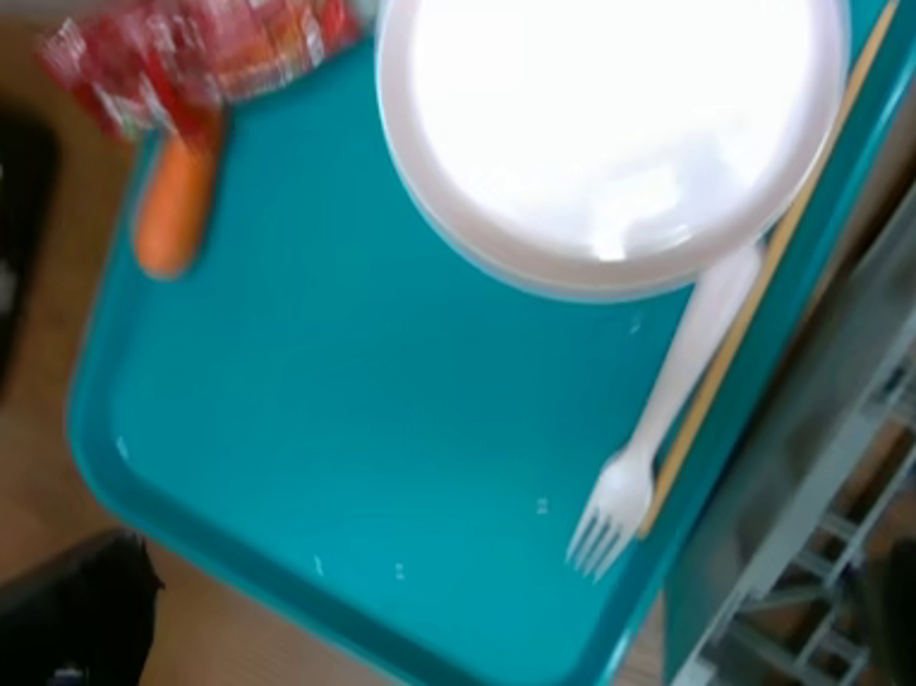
Input: To keep the carrot in view, which half of the photo should you cover, the right or left?
Output: right
Input: With pixel columns counted from the left edge, is the centre column minus the carrot's column negative or positive?
Output: positive
